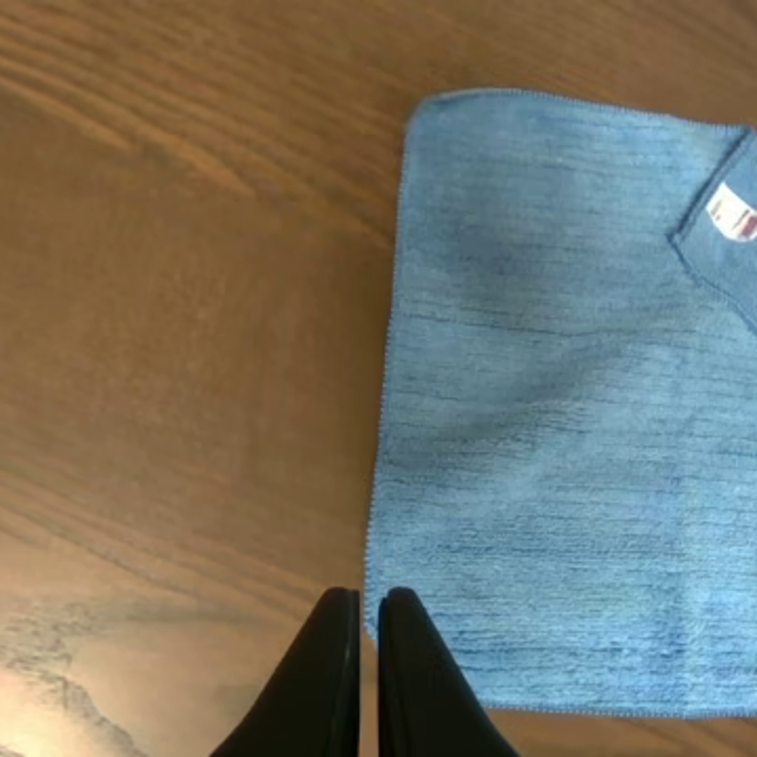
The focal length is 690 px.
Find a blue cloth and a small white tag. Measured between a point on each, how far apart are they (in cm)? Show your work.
Blue cloth: at (650, 522), depth ≈ 33.1 cm
Small white tag: at (741, 221), depth ≈ 37.4 cm
Offset in the image plane ≈ 17.1 cm
Depth offset = 37.4 − 33.1 = 4.3 cm
Distance = √(offset in the image plane² + depth offset²) = √(17.1² + 4.3²) = 17.6 cm
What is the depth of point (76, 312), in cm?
30.5
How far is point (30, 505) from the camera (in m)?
0.286
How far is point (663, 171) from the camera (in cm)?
37.3
